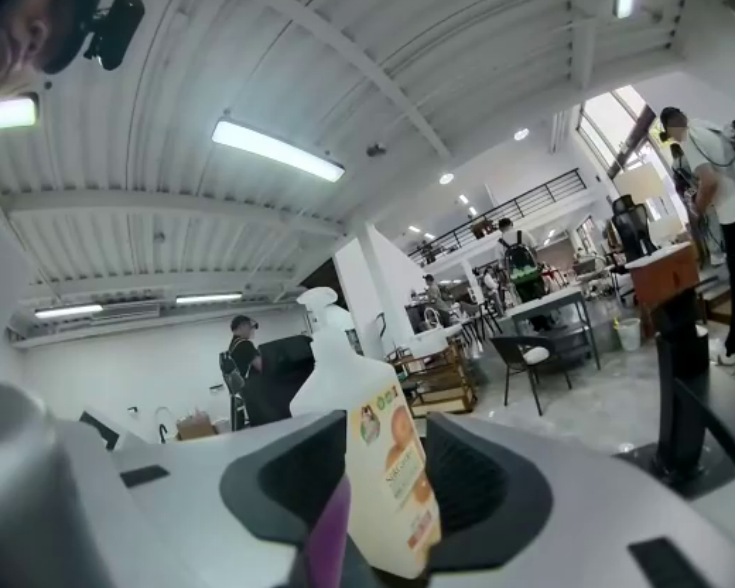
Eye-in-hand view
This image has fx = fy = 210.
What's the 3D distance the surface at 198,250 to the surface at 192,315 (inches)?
Approximately 80.1in
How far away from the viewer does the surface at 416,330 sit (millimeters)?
Approximately 3329mm
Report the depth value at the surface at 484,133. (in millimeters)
Approximately 2039mm
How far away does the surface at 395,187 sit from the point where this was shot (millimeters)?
Approximately 2801mm
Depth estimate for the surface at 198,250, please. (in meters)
Approximately 2.721m
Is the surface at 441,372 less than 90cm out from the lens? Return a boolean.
False
